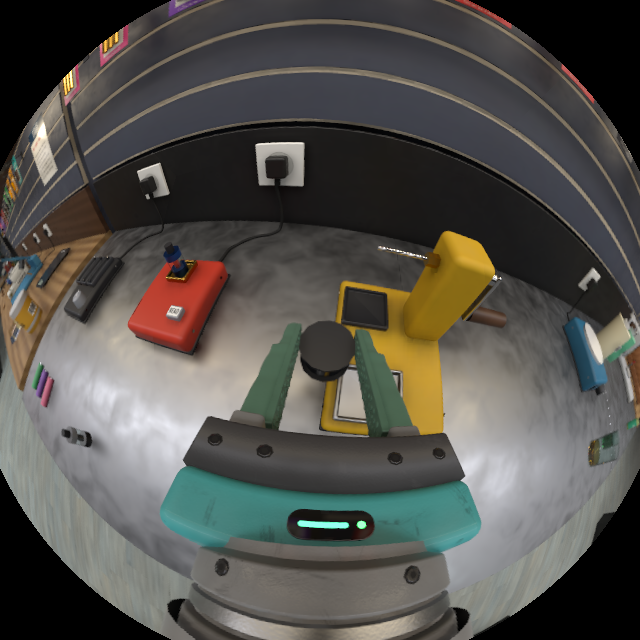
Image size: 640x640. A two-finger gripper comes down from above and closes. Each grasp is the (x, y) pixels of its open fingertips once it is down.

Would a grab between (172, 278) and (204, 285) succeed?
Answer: No

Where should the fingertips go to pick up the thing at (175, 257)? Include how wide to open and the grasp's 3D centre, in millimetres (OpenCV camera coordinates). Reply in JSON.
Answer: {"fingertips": [[159, 274], [194, 251]], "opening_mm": 61, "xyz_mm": [-197, -79, 239]}

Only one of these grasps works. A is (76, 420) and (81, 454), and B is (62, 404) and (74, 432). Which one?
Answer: A

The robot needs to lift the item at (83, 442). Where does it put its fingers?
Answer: [[78, 422], [78, 452]]

